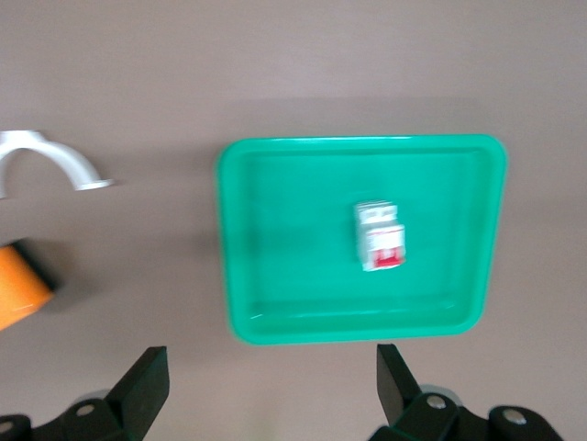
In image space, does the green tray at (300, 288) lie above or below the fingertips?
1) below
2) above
2
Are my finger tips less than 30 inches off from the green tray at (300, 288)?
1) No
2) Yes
2
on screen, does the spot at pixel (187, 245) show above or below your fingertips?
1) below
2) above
2
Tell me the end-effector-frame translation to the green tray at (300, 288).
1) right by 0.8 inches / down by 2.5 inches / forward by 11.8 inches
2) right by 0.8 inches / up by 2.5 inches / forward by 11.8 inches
1
